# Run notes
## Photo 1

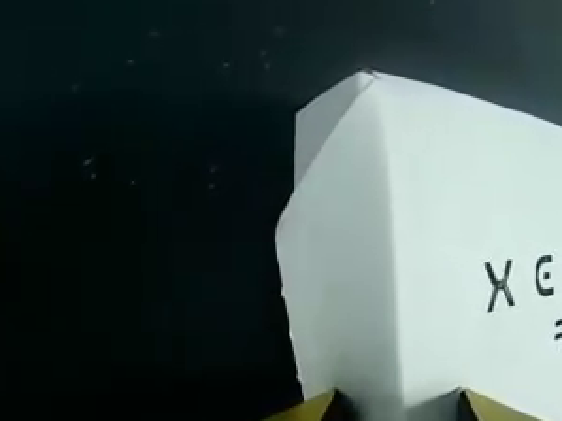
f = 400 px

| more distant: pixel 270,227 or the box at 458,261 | Pixel 270,227 |
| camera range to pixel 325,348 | 11.1 cm |
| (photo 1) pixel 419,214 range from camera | 9.8 cm |
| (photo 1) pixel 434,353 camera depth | 9.8 cm |
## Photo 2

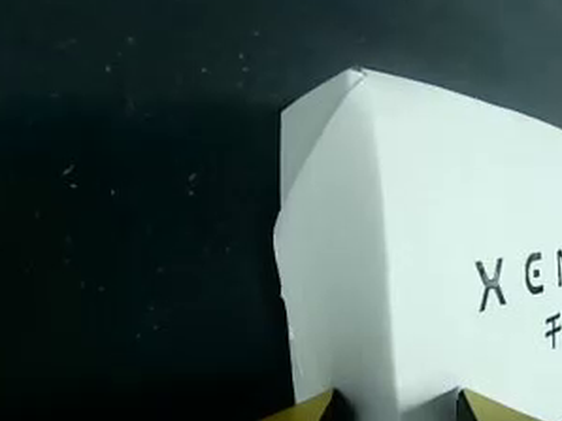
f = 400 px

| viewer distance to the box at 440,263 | 10.0 cm |
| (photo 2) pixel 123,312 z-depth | 10.7 cm |
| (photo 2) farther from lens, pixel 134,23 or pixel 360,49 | Pixel 360,49 |
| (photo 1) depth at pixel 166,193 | 11.4 cm |
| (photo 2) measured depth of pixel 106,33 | 10.9 cm |
